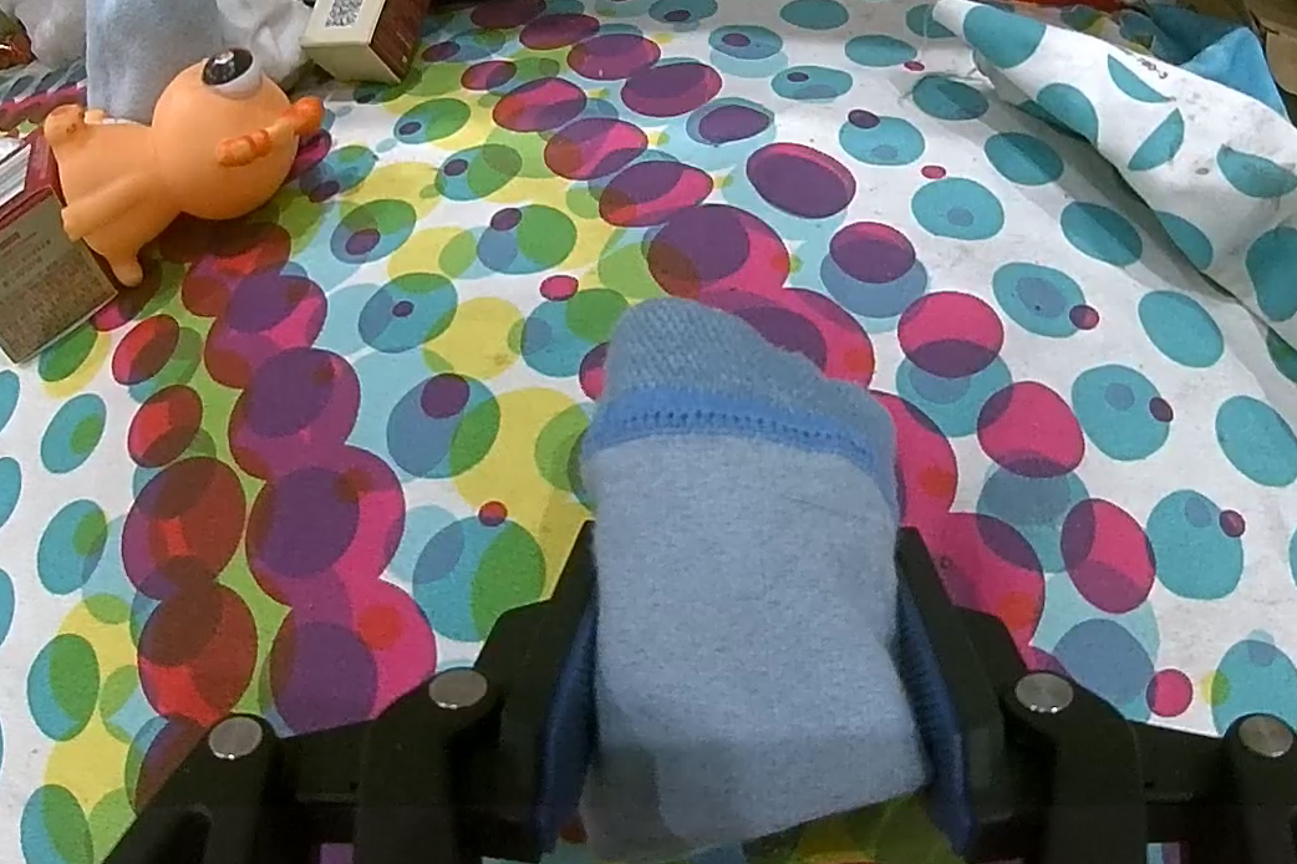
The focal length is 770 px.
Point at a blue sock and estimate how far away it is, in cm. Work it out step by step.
Location: (741, 478)
Opposite edges: (598, 581), (895, 580)
Span in the image = √((895 − 598)² + (581 − 580)²) = 297 px
True span ≈ 3.8 cm
Distance from the camera = focal length × true span / span in the image = 770 × 3.8 / 297 = 9.9 cm
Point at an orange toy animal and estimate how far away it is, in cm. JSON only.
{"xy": [222, 135], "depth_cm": 15.6}
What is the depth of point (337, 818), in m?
0.06
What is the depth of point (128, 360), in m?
0.15
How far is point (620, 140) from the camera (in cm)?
20.5
